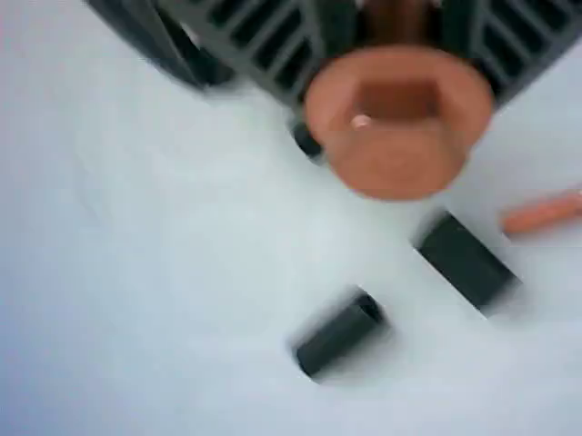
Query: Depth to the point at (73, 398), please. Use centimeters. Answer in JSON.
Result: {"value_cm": 28}
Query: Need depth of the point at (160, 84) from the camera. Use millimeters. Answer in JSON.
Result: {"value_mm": 320}
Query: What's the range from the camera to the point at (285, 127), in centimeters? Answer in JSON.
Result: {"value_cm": 34}
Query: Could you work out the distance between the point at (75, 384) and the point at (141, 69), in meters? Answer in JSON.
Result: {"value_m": 0.23}
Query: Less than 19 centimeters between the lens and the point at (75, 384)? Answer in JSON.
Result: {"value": false}
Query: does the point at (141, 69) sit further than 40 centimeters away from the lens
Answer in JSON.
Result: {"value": false}
